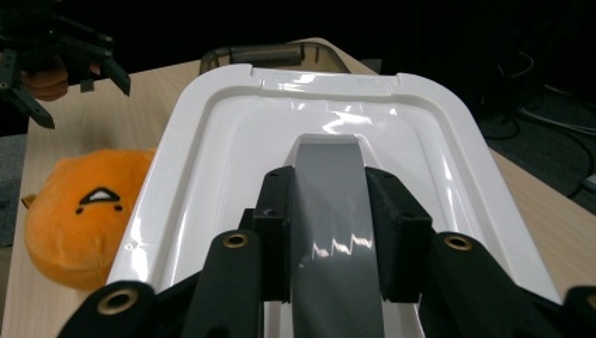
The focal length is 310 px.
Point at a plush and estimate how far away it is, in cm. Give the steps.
Position in the image: (79, 209)
Endpoints: (52, 279), (101, 150)
Span in the image = √((101 − 52)² + (279 − 150)²) = 138 px
Physical span ≈ 11.5 cm
Depth = focal length × physical span / span in the image = 310 × 11.5 / 138 = 25.8 cm
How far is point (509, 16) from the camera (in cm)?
132.1
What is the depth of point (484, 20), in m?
1.384
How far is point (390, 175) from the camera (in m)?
0.096
